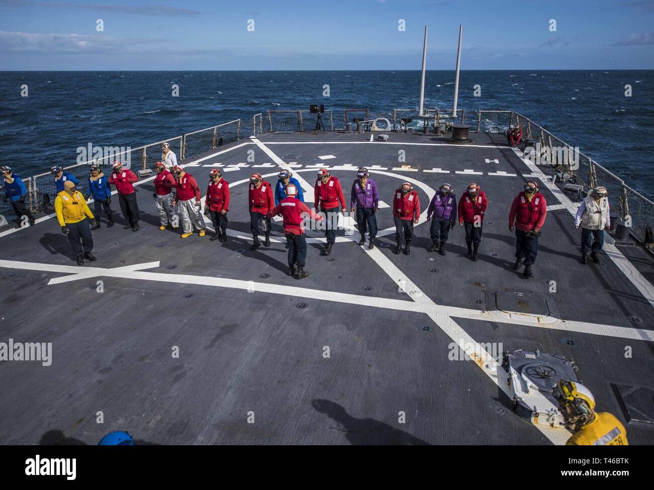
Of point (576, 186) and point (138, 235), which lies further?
point (576, 186)

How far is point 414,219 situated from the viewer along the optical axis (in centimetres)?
1093

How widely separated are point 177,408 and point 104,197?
9.32 metres

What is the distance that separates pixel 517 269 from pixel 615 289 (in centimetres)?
206

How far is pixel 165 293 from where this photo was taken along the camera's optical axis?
373 inches

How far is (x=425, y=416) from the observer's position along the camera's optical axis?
237 inches

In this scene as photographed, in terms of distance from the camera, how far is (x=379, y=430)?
19.0ft

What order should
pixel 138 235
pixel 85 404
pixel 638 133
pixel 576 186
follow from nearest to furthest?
pixel 85 404 → pixel 138 235 → pixel 576 186 → pixel 638 133

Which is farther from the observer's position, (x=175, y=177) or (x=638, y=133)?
(x=638, y=133)

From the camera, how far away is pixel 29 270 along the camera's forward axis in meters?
10.6

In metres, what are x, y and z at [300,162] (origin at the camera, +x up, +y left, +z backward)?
(4.34, 1.42, -21.62)

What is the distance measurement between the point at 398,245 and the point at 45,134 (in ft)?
200

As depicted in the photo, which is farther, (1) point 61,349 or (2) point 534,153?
(2) point 534,153

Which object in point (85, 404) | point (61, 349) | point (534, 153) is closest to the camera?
point (85, 404)

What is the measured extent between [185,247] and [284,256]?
303 cm

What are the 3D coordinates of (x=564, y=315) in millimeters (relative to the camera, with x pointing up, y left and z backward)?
(-1439, -4855, -8391)

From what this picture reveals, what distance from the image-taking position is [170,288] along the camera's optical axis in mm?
9703

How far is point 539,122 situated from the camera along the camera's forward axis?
62.9m

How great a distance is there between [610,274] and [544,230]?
3.00 m

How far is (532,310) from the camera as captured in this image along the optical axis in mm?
8562

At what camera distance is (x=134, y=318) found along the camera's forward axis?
27.9 feet

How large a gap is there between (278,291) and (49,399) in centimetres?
466

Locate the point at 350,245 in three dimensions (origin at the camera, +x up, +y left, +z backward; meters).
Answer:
(0.00, -0.68, -12.01)
